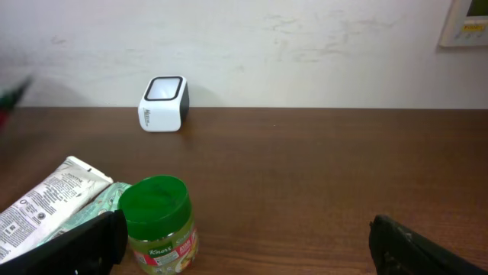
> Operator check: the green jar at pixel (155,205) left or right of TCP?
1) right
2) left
2
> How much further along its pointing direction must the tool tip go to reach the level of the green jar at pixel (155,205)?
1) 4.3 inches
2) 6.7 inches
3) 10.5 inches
1
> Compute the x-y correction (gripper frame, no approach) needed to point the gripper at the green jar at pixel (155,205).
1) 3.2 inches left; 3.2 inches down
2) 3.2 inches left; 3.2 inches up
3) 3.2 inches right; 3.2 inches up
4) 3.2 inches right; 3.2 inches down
1
